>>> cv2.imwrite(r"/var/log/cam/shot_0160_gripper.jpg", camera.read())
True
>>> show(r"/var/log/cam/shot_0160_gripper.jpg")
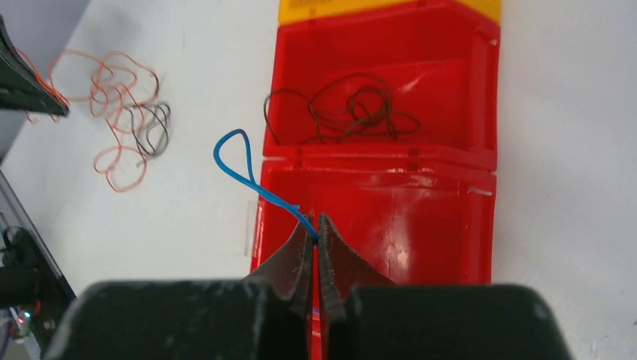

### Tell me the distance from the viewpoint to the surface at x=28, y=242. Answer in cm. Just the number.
52.6

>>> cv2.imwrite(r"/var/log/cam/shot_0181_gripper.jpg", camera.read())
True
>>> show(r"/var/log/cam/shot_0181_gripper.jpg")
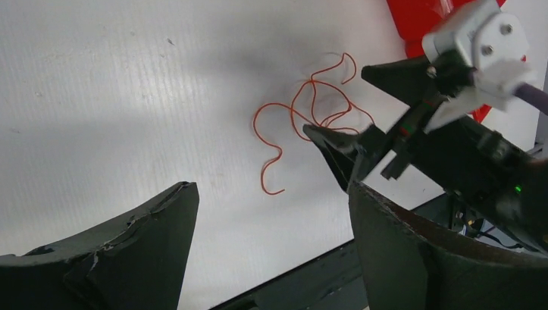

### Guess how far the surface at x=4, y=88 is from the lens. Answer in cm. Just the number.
21.4

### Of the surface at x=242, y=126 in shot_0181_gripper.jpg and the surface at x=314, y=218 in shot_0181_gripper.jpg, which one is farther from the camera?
surface at x=314, y=218 in shot_0181_gripper.jpg

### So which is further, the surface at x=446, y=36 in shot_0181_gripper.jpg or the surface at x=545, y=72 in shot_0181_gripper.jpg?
surface at x=545, y=72 in shot_0181_gripper.jpg

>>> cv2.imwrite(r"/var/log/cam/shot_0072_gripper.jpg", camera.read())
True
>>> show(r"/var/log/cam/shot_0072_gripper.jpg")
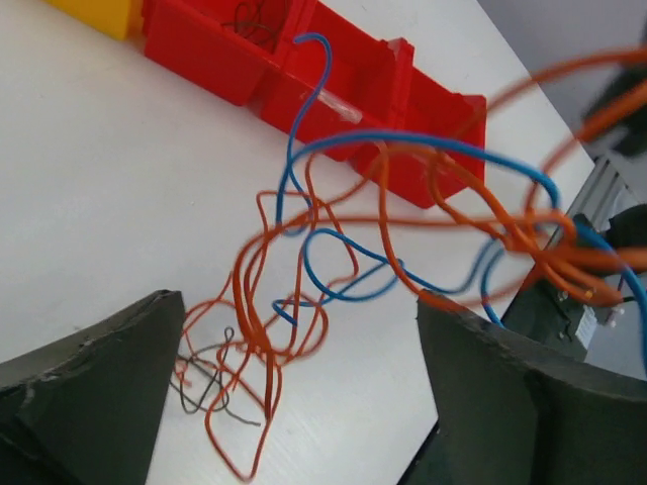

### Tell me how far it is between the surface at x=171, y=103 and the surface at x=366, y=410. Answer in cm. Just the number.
32.6

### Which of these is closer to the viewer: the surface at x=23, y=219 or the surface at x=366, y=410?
surface at x=23, y=219

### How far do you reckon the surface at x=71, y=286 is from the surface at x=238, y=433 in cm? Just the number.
16.3

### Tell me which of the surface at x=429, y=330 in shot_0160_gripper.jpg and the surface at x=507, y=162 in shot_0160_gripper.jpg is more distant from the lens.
surface at x=507, y=162 in shot_0160_gripper.jpg

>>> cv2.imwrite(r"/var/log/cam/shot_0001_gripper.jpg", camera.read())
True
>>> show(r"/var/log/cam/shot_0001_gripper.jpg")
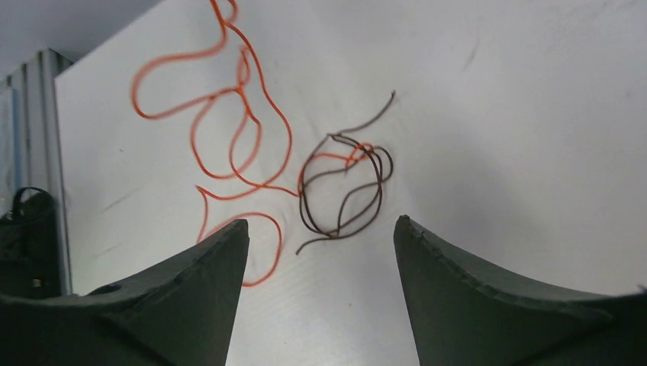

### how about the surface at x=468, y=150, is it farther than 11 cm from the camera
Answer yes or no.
yes

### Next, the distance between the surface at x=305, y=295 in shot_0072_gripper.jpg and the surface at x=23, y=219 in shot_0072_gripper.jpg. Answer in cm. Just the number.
22.8

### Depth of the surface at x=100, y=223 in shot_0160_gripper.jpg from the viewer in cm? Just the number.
46.8

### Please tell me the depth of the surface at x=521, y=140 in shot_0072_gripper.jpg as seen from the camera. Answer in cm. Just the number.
69.5

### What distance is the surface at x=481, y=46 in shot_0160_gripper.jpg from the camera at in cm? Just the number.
25.4

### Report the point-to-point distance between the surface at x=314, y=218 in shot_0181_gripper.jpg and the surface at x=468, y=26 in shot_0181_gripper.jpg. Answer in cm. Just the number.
27.9

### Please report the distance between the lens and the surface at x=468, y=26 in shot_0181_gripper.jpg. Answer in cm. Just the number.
17.4

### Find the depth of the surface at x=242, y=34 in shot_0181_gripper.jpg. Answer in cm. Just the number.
29.6

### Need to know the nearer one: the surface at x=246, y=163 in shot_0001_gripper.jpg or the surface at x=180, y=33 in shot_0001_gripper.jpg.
surface at x=246, y=163 in shot_0001_gripper.jpg

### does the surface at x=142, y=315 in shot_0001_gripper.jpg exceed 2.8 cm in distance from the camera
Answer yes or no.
yes

